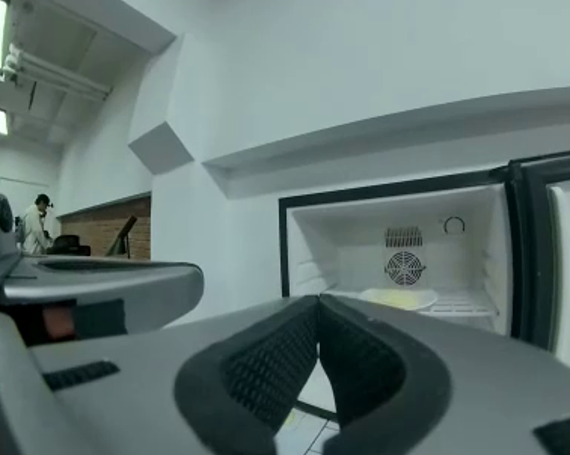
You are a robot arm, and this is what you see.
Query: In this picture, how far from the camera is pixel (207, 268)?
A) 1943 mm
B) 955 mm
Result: B)
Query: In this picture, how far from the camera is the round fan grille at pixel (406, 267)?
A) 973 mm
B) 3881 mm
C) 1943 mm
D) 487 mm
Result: D)
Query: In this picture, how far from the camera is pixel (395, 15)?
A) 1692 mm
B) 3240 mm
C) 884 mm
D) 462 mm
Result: D)
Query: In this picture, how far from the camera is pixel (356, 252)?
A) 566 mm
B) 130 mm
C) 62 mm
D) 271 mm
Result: A)
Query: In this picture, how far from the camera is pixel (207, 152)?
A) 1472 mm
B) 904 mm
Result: B)
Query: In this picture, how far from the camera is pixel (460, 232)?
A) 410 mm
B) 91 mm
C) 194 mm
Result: A)
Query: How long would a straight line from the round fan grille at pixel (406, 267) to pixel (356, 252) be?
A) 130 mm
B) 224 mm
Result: A)
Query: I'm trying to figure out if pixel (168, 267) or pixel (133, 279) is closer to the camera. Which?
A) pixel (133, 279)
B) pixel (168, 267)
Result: A)
